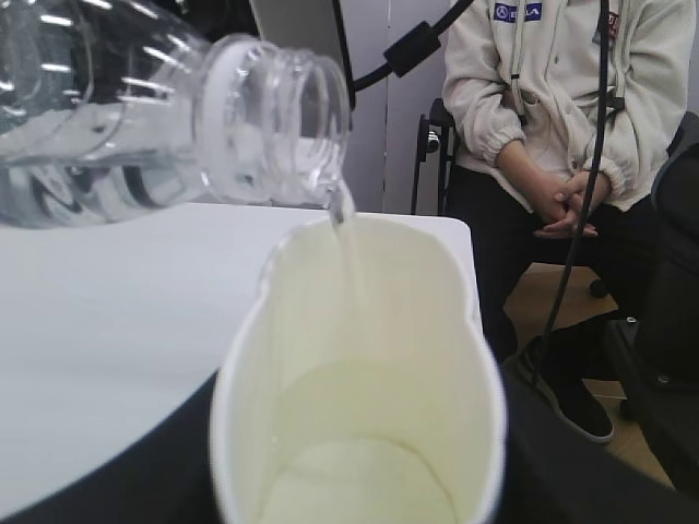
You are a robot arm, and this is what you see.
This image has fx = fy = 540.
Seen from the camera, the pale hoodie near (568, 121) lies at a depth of 111.7 cm.
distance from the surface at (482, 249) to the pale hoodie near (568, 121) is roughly 32.4 cm
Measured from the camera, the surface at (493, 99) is 114.3 cm away.
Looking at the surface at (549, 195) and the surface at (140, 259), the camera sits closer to the surface at (140, 259).
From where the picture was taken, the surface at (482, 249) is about 122.8 cm away.
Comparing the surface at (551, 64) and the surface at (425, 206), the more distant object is the surface at (425, 206).
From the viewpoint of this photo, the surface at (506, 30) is 108.9 cm away.
